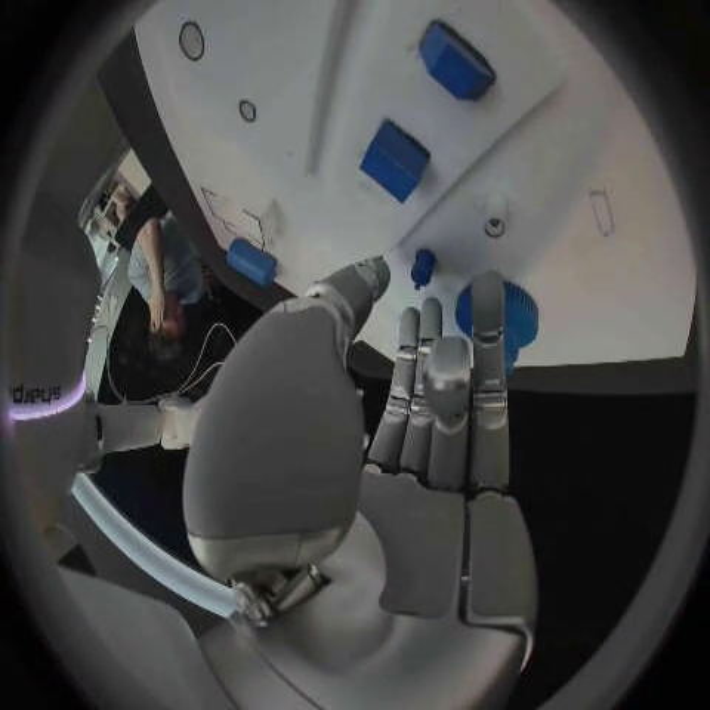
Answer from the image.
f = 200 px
From where the picture was taken, the small blue peg near [422, 266] is about 11.5 centimetres away.
The real-world distance between the blue toothed disc near [509, 314] and the small blue peg near [422, 266] is approximately 6.1 centimetres.
The spot at pixel [269, 169] has a depth from the camera of 10.5 centimetres.
The blue toothed disc near [509, 314] appears at a camera distance of 10.4 centimetres.
